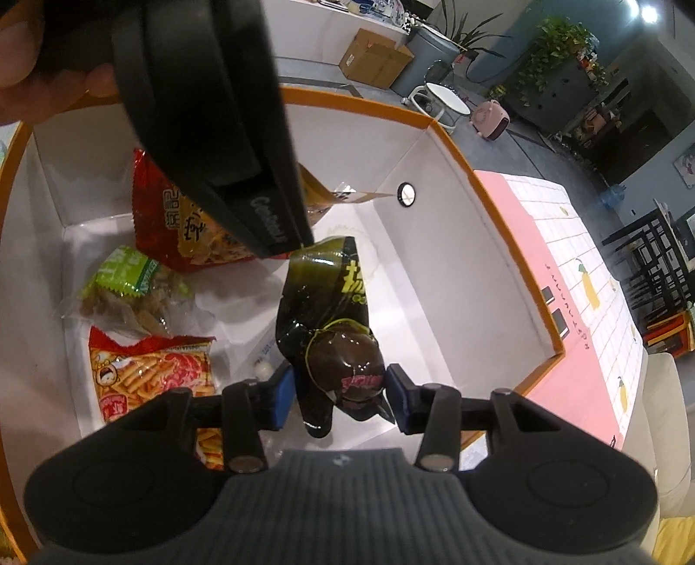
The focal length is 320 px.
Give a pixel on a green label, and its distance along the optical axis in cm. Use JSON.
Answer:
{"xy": [126, 288], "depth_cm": 14.5}

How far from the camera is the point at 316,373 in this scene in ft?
0.42

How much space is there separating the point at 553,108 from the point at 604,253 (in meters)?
1.49

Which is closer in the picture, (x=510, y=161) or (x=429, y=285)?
(x=429, y=285)

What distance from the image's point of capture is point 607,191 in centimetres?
318.7

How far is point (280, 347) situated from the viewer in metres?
0.13

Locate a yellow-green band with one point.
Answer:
[334, 322]

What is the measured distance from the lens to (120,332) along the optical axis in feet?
0.50

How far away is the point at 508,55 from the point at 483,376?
2.89m

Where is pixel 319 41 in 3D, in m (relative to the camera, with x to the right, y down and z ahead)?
(-0.105, -1.146, 1.161)

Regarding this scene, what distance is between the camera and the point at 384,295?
0.28m

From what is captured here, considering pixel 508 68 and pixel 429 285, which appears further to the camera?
pixel 508 68

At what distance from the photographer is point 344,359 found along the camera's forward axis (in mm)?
127

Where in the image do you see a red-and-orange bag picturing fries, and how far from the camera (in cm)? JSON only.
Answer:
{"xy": [147, 373], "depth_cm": 14.5}

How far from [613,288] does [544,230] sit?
1.212 feet

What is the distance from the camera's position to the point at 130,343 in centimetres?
15.7

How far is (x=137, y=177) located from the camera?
0.16 meters

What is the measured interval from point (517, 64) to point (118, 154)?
309.6 cm

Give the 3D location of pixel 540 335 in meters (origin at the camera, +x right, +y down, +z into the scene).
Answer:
(0.136, 0.029, 0.194)

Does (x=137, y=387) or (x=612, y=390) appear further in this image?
(x=612, y=390)
